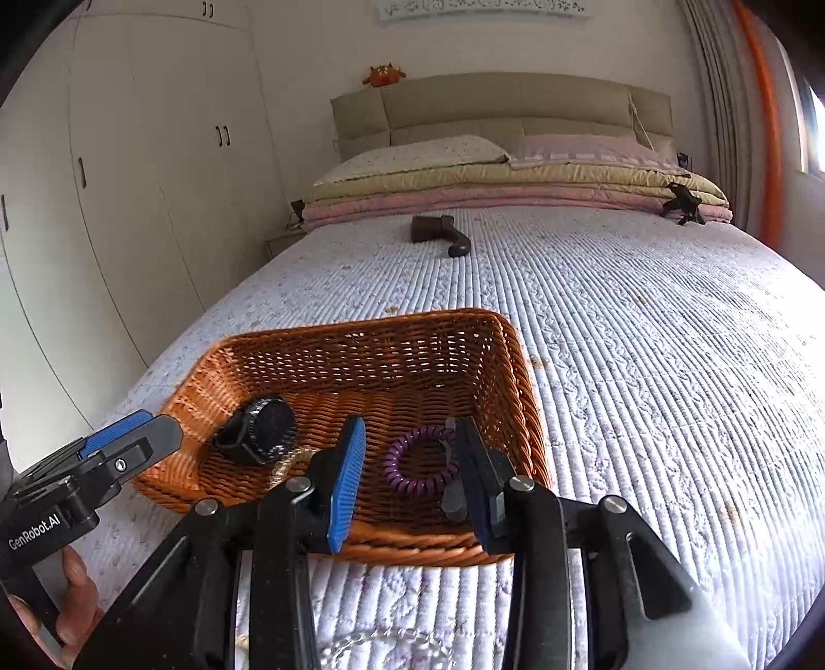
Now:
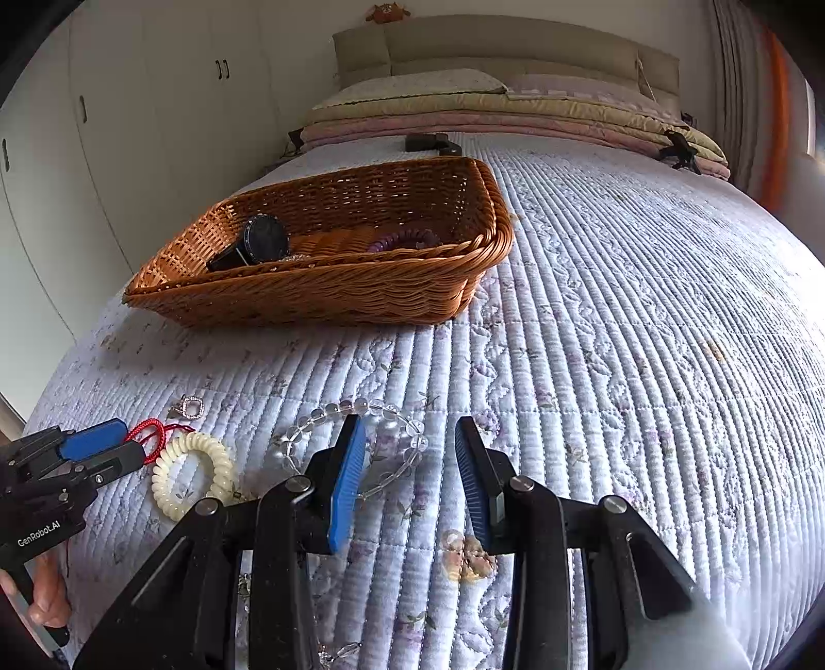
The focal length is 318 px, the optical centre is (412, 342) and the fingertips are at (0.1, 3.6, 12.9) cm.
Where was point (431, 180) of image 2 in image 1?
[450, 338]
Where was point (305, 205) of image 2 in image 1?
[311, 362]
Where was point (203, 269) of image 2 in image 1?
[209, 431]
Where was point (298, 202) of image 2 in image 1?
[303, 358]
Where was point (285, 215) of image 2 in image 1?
[290, 371]
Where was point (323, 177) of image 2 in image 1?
[328, 329]
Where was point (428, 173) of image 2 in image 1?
[446, 331]
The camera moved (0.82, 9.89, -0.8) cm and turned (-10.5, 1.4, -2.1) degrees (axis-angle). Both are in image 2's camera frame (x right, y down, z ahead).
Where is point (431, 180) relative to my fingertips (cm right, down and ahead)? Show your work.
Match in image 1: (450, 338)
Lens distortion: too large to triangulate
Depth: about 26.1 cm
Right of the camera: about 1.8 cm
Down from the camera: about -14.8 cm
Offset = (right, down, depth) - fingertips = (1.8, -14.8, 26.1) - (0.1, 3.6, 12.9) = (1.7, -18.4, 13.2) cm
Between the fingers? no
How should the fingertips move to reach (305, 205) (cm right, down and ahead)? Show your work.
Match in image 1: (311, 362)
Lens distortion: too large to triangulate
Depth: about 28.5 cm
Right of the camera: about -10.7 cm
Down from the camera: about -13.8 cm
Offset = (right, down, depth) - fingertips = (-10.7, -13.8, 28.5) - (0.1, 3.6, 12.9) = (-10.8, -17.4, 15.6) cm
Between the fingers? no
